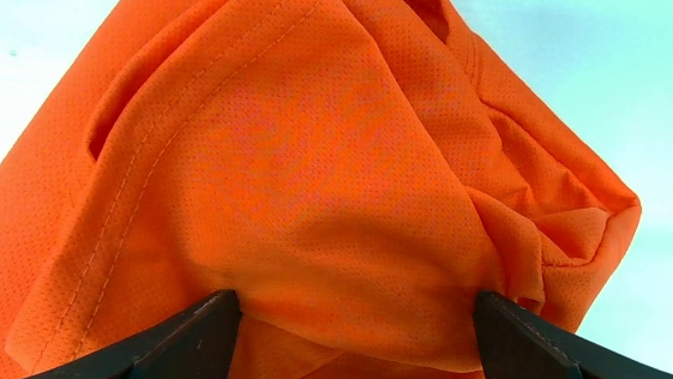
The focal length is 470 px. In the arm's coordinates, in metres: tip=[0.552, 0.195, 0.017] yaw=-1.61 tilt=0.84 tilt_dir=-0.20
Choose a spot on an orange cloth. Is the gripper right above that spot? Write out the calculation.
Orange cloth: at (283, 127)
Spot straight below the gripper: (353, 300)
Error right in the image ≈ -0.021 m
Error up in the image ≈ 0.051 m
Image right, in the arm's axes = (cos(yaw), sin(yaw)) = (cos(-1.61), sin(-1.61)) = (-0.039, -0.999)
Image up, in the arm's axes = (-sin(yaw), cos(yaw)) = (0.999, -0.039)
Move = error right × image right + error up × image up = -0.021 × (-0.039, -0.999) + 0.051 × (0.999, -0.039) = (0.052, 0.019) m
Target = tip + move = (0.552, 0.195) + (0.052, 0.019) = (0.604, 0.214) m
Distance to move = √(0.052² + 0.019²) = 0.055 m
Lined up (within 0.02 m)? 0.055 ≥ 0.02, so no
